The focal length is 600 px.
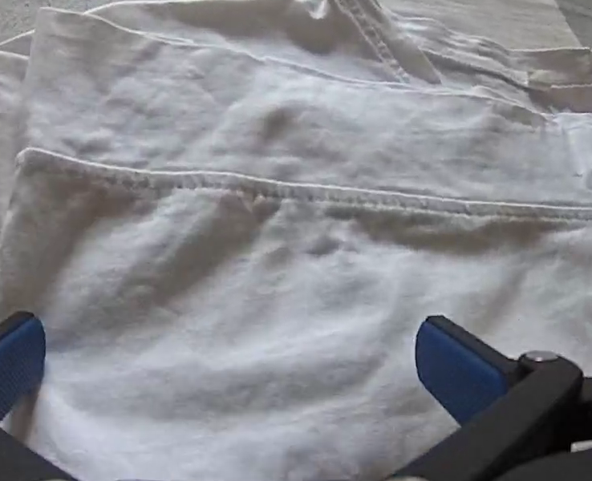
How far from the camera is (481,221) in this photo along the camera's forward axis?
216 millimetres

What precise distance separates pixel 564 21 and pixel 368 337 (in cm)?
27.7

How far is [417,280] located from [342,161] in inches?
1.88

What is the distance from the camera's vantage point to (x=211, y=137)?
0.617ft

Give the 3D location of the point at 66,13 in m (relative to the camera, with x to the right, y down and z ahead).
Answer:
(-0.078, -0.078, 0.184)

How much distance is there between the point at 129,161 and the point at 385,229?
8.6 cm

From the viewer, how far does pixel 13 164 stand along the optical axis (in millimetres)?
159

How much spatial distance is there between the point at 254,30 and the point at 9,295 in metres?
0.146

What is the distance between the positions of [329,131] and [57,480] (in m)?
0.164

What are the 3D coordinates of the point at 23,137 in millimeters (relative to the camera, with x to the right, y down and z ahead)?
(-79, -29, 160)

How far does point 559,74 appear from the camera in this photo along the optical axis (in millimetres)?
292

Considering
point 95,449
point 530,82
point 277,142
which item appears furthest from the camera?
point 530,82

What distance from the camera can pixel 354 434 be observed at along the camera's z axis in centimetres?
16.2

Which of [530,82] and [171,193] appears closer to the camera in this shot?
[171,193]

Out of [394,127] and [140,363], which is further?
[394,127]

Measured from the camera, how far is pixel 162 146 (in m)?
0.180

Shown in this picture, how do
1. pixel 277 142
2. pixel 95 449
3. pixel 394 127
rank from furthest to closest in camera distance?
pixel 394 127 > pixel 277 142 > pixel 95 449

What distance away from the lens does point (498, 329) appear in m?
0.199

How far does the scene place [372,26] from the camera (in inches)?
9.92

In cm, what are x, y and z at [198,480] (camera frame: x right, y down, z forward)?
(-2.3, 6.0, 14.0)

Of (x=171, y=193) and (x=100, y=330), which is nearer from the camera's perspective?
(x=100, y=330)

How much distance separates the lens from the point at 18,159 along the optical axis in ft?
0.511
